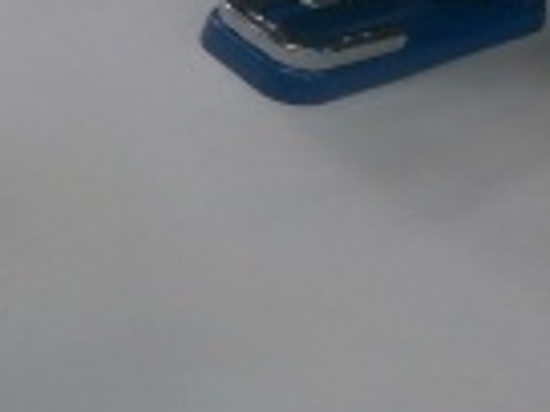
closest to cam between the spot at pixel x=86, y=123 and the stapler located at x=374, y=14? The spot at pixel x=86, y=123 is closer.
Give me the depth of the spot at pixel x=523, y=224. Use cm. Its depth is about 25.4 centimeters.
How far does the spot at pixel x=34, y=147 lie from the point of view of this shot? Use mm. Roughly 247 millimeters.
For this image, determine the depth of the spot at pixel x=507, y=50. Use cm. About 33.8 centimeters from the camera.
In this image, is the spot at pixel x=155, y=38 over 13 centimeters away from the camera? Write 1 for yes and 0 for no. 1
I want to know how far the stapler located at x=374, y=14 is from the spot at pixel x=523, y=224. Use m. 0.094 meters or so.
